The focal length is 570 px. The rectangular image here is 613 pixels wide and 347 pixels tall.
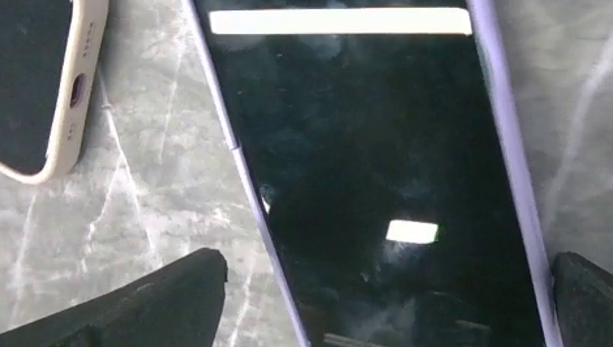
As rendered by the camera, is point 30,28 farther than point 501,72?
Yes

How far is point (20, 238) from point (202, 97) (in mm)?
99

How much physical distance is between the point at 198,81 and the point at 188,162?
0.026 metres

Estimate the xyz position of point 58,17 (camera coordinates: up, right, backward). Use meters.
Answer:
(0.043, -0.067, -0.171)

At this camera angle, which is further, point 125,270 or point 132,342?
point 125,270

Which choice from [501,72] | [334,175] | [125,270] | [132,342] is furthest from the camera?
[125,270]

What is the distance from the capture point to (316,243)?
164 mm

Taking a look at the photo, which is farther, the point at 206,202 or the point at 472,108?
the point at 206,202

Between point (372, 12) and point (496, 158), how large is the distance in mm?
47

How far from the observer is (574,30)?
4.94 inches

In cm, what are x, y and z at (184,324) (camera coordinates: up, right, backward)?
(-3.4, -2.7, -13.2)

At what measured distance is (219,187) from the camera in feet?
0.592

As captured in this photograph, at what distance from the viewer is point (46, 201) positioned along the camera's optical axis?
0.695 ft

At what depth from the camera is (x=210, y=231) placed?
187 millimetres

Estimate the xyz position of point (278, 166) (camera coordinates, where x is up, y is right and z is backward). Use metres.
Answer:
(0.002, -0.007, -0.161)

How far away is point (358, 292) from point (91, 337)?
0.083 meters

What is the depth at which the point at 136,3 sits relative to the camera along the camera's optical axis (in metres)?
0.173

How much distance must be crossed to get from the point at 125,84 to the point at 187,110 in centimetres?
2.2

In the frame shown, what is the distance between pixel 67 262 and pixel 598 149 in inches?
7.16

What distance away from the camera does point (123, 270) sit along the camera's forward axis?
20.7cm

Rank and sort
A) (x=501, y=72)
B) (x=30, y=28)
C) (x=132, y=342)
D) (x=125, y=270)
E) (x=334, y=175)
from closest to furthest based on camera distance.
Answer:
(x=132, y=342)
(x=501, y=72)
(x=334, y=175)
(x=30, y=28)
(x=125, y=270)

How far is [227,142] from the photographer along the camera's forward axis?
17.4 cm

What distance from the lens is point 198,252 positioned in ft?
0.484
